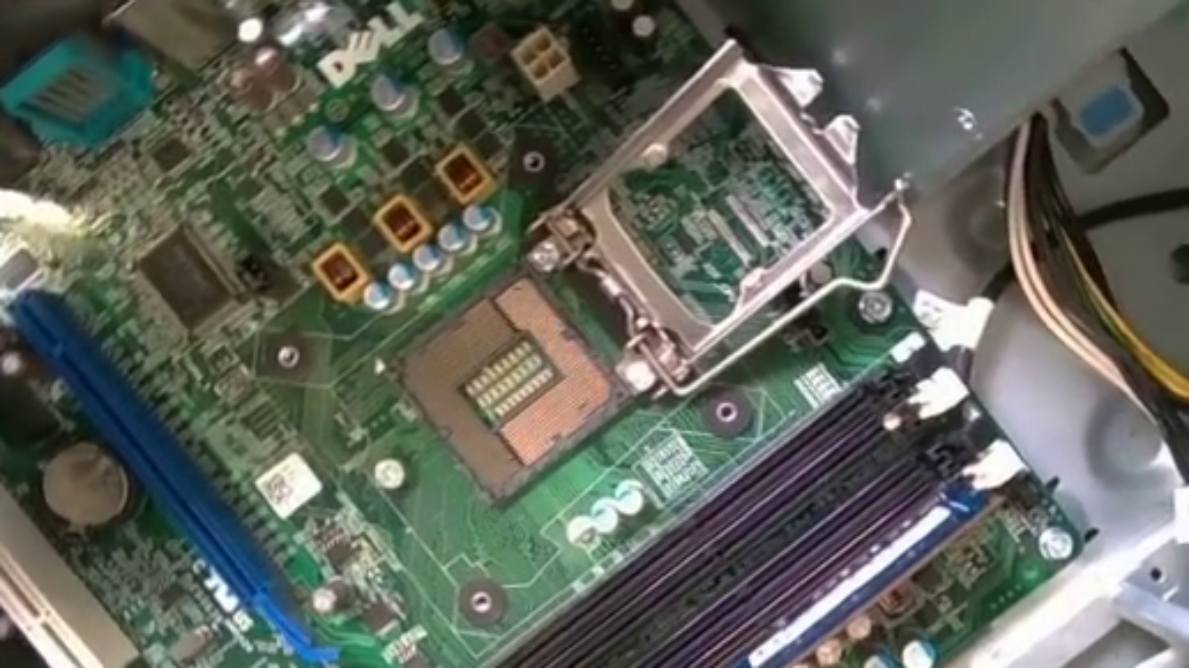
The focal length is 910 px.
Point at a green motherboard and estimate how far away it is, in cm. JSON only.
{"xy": [434, 503], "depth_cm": 22.1}
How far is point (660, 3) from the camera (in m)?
0.21
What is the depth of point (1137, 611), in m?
0.21
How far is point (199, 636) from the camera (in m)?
0.22
